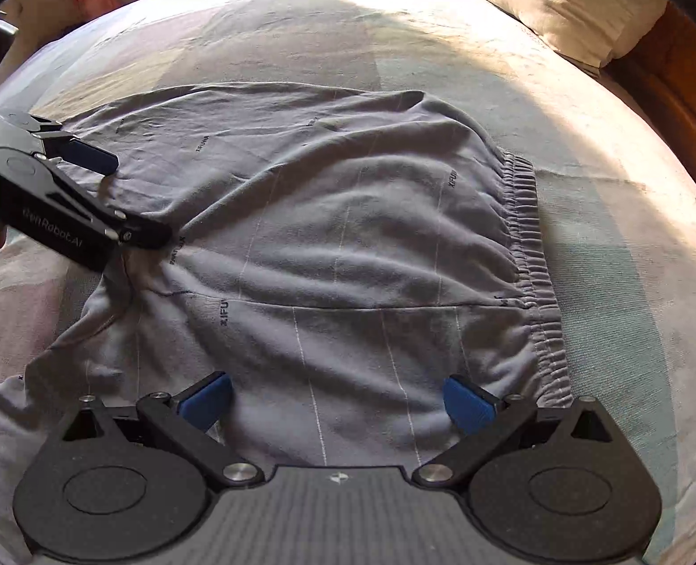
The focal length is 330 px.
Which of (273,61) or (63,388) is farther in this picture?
(273,61)

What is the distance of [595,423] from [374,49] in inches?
14.99

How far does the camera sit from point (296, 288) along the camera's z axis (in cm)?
16.3

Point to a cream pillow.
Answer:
(585,25)

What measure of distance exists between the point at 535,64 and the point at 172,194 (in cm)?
46.3

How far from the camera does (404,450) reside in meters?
0.13

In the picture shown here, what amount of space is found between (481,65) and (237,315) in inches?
14.67

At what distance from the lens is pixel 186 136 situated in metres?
0.23

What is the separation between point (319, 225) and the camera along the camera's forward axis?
18.1 cm

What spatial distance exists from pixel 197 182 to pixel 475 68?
1.038ft

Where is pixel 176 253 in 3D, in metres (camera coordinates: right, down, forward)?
(-0.097, -0.017, 0.169)

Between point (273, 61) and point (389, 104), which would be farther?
point (273, 61)

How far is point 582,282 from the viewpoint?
0.572 ft

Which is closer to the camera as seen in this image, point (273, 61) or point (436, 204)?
point (436, 204)

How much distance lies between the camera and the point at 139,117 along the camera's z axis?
0.795ft

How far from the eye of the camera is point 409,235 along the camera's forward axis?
0.18 metres

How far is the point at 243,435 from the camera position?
134 millimetres

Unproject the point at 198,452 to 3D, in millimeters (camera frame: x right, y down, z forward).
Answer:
(-32, 36, 58)
